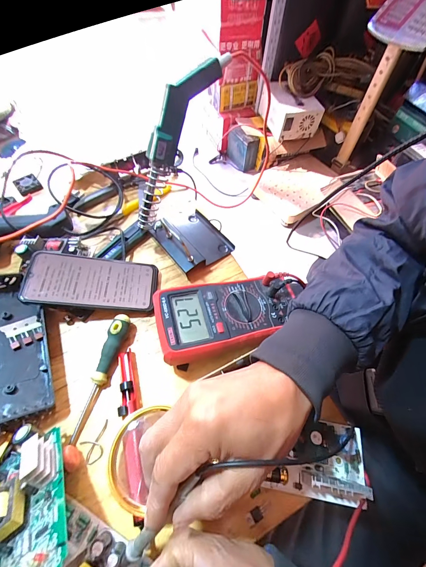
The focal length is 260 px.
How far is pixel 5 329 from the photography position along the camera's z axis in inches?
12.54

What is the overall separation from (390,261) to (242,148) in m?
1.279

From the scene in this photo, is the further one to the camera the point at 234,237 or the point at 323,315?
the point at 234,237

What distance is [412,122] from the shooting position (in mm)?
1196

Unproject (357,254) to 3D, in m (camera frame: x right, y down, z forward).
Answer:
(0.155, -0.031, 0.276)

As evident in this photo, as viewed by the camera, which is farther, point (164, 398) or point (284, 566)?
point (164, 398)

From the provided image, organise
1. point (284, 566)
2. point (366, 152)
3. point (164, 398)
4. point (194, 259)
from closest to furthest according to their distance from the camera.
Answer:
point (284, 566), point (164, 398), point (194, 259), point (366, 152)

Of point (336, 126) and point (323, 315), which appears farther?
point (336, 126)

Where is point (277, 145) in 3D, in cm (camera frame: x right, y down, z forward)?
(31.1, -67.0, 125.4)

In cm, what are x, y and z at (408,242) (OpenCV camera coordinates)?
(19.6, -4.2, 25.9)

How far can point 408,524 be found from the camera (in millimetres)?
311

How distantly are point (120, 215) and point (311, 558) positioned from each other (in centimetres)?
52.8

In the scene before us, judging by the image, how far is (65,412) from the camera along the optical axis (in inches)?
11.61

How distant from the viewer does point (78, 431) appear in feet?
0.933

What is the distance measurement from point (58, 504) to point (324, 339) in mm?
256

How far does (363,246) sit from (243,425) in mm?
221

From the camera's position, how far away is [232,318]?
315 mm

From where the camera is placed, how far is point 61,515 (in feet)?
0.664

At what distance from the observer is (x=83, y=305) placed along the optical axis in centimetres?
33.4

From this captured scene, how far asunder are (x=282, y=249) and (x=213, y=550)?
1.212 meters

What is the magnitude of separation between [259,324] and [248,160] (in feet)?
4.260

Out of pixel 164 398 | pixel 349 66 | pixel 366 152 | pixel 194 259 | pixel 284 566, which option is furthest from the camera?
pixel 366 152

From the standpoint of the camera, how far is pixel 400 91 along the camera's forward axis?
1.298m
